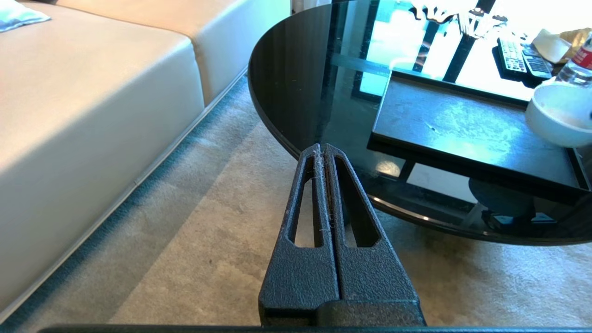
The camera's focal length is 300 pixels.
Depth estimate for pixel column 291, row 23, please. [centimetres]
Approximately 87.9 cm.
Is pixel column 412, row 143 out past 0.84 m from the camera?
No.
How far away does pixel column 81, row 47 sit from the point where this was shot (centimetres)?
Approximately 78.2 cm.
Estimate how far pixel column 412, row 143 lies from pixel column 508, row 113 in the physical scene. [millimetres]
Approximately 261 mm.
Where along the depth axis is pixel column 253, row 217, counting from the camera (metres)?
Approximately 0.952 m.
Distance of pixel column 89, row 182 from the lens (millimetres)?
Approximately 682 mm.
